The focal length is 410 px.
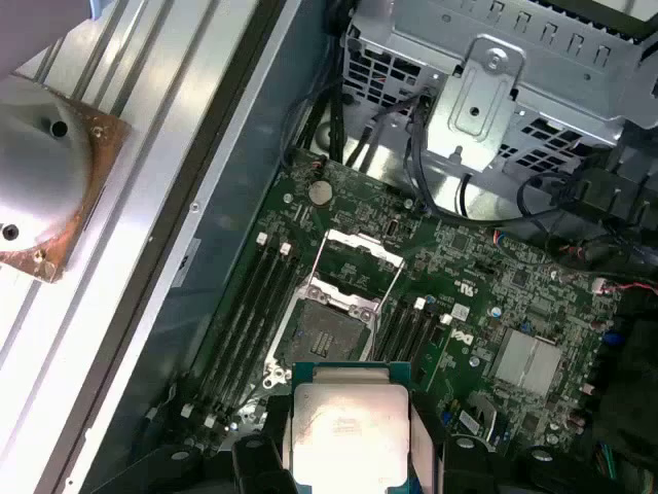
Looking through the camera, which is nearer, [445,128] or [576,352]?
[445,128]

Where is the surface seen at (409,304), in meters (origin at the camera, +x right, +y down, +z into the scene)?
(0.069, 0.044, 0.341)

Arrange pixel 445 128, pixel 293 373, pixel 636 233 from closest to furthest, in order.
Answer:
pixel 293 373 → pixel 445 128 → pixel 636 233

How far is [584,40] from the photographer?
27.1 centimetres

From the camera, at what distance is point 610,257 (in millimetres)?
335

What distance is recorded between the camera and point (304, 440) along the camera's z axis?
0.15m

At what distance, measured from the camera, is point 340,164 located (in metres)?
0.35

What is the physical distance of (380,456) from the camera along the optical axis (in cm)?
14.7

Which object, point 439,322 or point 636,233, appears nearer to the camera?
point 636,233

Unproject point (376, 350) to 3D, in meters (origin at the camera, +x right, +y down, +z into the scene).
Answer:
(0.041, 0.082, 0.336)

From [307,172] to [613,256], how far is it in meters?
0.26

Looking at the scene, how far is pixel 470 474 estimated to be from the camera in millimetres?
95

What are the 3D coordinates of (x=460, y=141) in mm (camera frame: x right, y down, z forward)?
(83, -69, 255)

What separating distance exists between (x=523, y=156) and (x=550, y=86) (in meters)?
0.07

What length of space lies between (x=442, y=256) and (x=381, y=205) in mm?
67

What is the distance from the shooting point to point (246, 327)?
34.0 centimetres

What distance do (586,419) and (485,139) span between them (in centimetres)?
25.2

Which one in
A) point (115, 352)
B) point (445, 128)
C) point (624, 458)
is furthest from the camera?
point (624, 458)

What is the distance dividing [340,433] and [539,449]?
0.07 m

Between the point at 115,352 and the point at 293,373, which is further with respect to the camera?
the point at 115,352

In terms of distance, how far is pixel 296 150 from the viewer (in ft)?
1.15

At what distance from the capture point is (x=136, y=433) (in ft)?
0.91

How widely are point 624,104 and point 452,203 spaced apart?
139 millimetres
